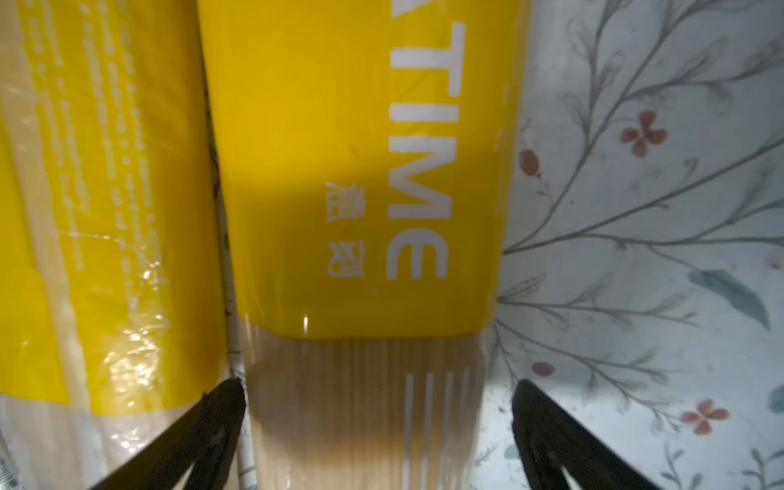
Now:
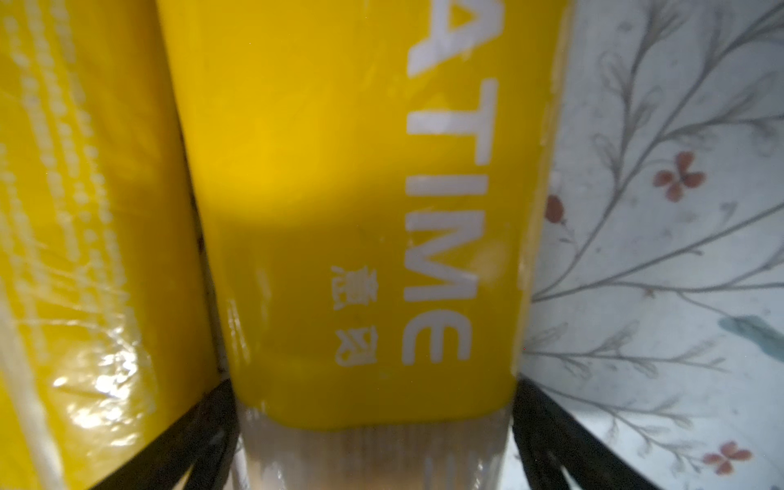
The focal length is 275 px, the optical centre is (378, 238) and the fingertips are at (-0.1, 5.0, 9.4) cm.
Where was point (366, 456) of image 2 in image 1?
[354, 369]
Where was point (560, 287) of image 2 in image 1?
[537, 238]
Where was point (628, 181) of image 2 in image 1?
[596, 137]
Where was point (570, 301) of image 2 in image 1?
[547, 251]
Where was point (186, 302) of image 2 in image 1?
[201, 235]
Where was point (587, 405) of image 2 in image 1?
[567, 358]
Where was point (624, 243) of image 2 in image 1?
[596, 196]
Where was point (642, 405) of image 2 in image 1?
[619, 358]
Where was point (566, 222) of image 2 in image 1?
[541, 175]
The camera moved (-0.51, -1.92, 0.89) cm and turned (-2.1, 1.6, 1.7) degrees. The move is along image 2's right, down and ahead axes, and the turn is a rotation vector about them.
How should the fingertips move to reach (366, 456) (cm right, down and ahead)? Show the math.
In image 1: (354, 369)
Lens distortion: small
Corrected for the turn = (354, 369) rotated by (2.1, -1.6, -1.7) degrees = (350, 358)
Disparity in y = 358 - 456 = -98 px
Pixels from centre = 358 - 238 = 120 px
Depth = (focal length · move down - pixels from centre · move ahead) / disparity = (275 · (-1.92) - 120 · 0.89) / (-98) = (-528 - 106.8) / (-98) = -634.8 / (-98) = 6.5 cm
Right of the camera ≈ -0.3 cm
Down from the camera ≈ 4.8 cm
From the fingertips = (right, down, depth) - fingertips = (-0.3, 4.8, 6.5) - (-0.1, 5.0, 9.4) = (-0.2, -0.2, -2.9) cm
Would closing now pinch that exact spot? maybe
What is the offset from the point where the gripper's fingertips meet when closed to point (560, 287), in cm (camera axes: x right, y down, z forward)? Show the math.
In image 1: (537, 238)
Lens distortion: small
Corrected for the turn = (537, 238) rotated by (2.1, -1.6, -1.7) degrees = (527, 223)
Disparity in y = 223 - 287 = -64 px
Pixels from centre = 223 - 238 = -15 px
Depth = (focal length · move down - pixels from centre · move ahead) / disparity = (275 · (-1.92) - (-15) · 0.89) / (-64) = (-528 - (-13.35)) / (-64) = -514.65 / (-64) = 8.0 cm
Right of the camera ≈ 5.4 cm
Down from the camera ≈ 1.3 cm
From the fingertips = (right, down, depth) - fingertips = (5.4, 1.3, 8.0) - (-0.1, 5.0, 9.4) = (5.5, -3.7, -1.4) cm
Would closing now pinch that exact spot? no
